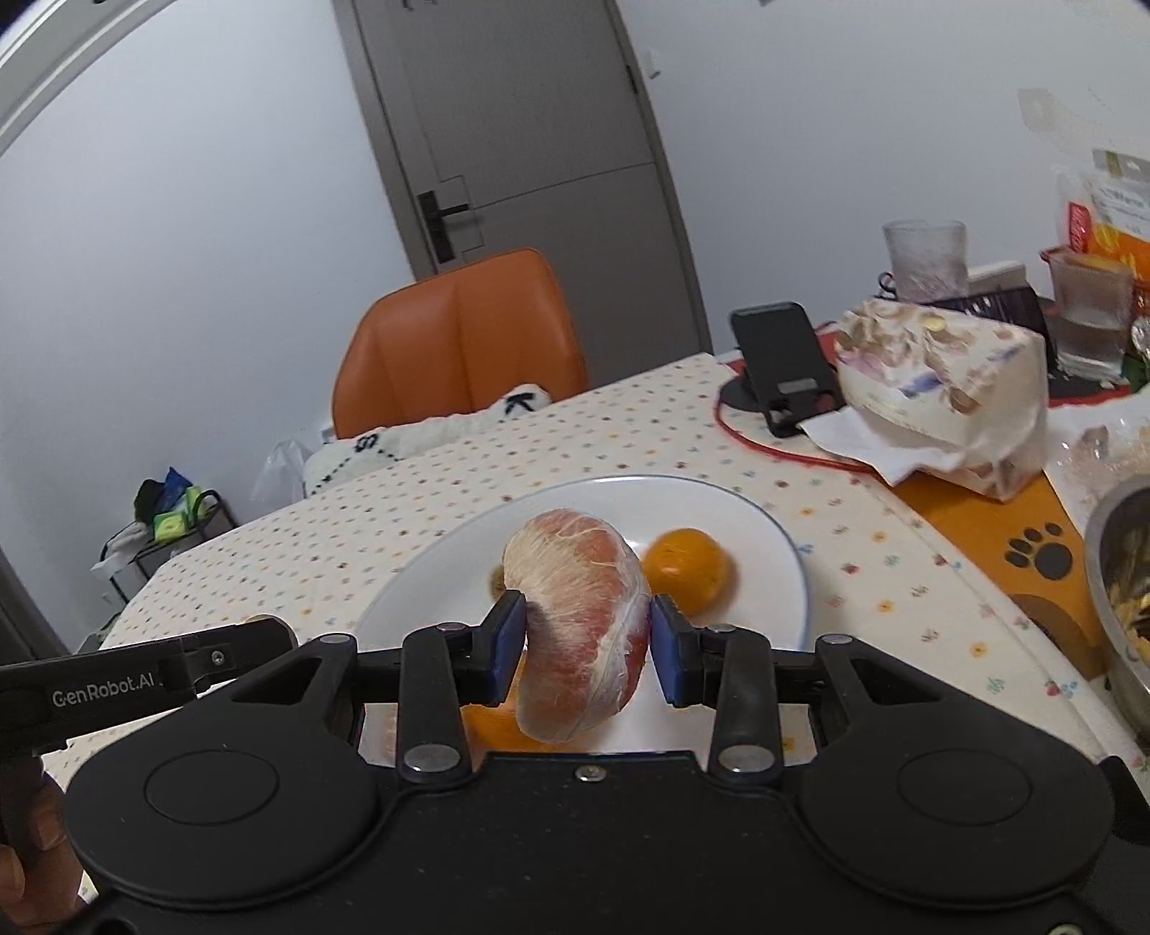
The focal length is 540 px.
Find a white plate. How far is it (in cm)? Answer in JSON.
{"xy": [445, 579], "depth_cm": 28.0}
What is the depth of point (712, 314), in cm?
172.0
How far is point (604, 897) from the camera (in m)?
0.037
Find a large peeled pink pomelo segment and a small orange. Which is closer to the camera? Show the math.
Large peeled pink pomelo segment: pixel (581, 579), depth ~ 14.2 cm
Small orange: pixel (684, 563), depth ~ 22.4 cm
Depths: 14.2 < 22.4
Closer: large peeled pink pomelo segment
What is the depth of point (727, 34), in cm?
88.6
